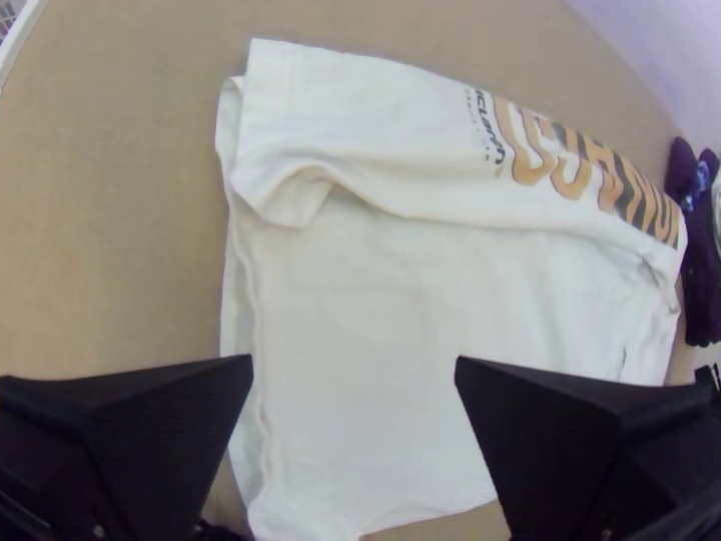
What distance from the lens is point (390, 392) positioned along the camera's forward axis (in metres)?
0.233

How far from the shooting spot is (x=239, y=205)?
197 millimetres

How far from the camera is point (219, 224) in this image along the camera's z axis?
0.193m

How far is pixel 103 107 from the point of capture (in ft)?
0.529

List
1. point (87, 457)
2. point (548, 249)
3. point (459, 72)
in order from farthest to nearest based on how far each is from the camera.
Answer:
1. point (548, 249)
2. point (459, 72)
3. point (87, 457)

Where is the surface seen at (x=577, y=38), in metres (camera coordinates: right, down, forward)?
(0.297, -0.316, 0.320)

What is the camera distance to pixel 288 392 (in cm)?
20.9

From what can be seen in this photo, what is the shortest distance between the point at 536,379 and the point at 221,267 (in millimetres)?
178

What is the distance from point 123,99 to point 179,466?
22.0 centimetres

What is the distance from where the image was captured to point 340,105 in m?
0.216

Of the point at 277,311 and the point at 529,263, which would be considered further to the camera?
the point at 529,263

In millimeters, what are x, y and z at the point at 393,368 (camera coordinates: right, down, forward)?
(23, 68, 233)

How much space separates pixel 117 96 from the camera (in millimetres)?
164

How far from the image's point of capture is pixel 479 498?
26.6 centimetres

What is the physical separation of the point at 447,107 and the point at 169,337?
0.833 feet

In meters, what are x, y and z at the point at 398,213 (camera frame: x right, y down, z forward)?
(0.025, -0.038, 0.231)

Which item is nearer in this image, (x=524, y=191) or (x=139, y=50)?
(x=139, y=50)

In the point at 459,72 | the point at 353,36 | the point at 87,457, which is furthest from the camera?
the point at 459,72

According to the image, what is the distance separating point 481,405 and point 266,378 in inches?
6.00

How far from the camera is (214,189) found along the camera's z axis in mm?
191

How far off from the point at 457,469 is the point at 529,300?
0.526ft

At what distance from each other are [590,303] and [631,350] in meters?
0.153

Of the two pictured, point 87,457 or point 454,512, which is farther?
point 454,512
